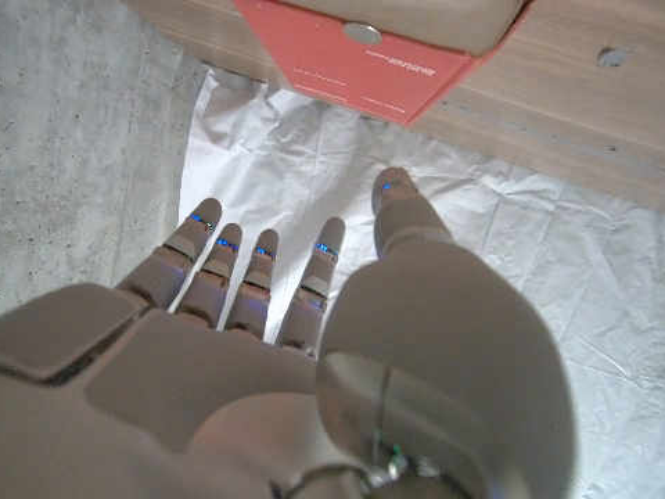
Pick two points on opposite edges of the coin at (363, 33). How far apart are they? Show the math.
Actual span ≈ 2.1 cm
Edges: (345, 33), (380, 33)
Span in the image = 380 − 345 = 35 px
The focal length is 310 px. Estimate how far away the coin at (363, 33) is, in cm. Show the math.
Distance from the camera = focal length × actual span ÷ span in the image = 310 × 2.1 ÷ 35 = 18.6 cm
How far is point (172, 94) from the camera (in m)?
0.633
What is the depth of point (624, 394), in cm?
69.9
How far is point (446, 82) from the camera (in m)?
0.215
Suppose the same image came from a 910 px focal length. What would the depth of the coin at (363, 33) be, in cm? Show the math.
Distance from the camera = focal length × actual span ÷ span in the image = 910 × 2.1 ÷ 35 = 54.6 cm
